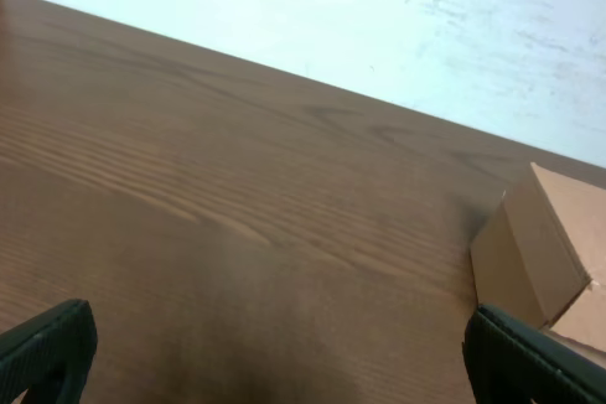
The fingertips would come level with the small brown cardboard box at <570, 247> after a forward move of 12.6 cm.
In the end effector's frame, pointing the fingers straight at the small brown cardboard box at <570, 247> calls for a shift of 17.5 cm right and 6.7 cm down.
